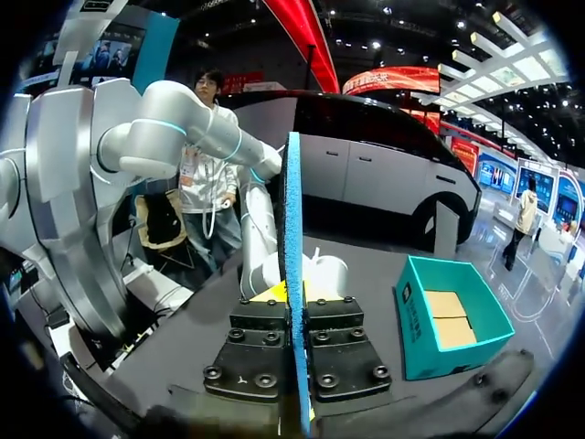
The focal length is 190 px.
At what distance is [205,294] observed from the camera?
509mm

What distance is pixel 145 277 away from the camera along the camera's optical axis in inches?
29.75

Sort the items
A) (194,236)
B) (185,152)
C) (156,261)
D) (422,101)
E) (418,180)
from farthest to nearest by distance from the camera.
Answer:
1. (422,101)
2. (418,180)
3. (156,261)
4. (194,236)
5. (185,152)

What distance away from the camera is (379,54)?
11.929ft

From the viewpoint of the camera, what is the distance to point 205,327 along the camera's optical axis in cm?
39.2

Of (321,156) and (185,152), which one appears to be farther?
(321,156)

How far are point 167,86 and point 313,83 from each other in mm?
4944

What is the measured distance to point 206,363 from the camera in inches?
11.61

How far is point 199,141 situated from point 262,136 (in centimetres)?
243.3

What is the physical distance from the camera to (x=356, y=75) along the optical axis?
408.7cm

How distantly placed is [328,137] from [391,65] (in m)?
3.821

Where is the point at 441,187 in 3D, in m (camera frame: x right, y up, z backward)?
(1.954, 0.321, -2.091)

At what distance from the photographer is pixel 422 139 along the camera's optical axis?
2066mm

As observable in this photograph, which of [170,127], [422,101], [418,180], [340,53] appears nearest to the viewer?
[170,127]

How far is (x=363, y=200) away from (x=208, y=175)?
2.012 m

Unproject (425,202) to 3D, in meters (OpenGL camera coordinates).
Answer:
(1.751, 0.111, -2.227)

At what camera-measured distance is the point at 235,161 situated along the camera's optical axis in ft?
1.663

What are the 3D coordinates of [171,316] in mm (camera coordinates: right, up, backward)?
(-346, -293, -394)

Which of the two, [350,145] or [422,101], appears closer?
[350,145]

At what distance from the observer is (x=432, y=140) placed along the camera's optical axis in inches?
79.10

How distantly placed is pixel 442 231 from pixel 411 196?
1.901 m

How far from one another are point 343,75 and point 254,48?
8.858ft

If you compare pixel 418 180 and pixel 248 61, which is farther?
pixel 248 61
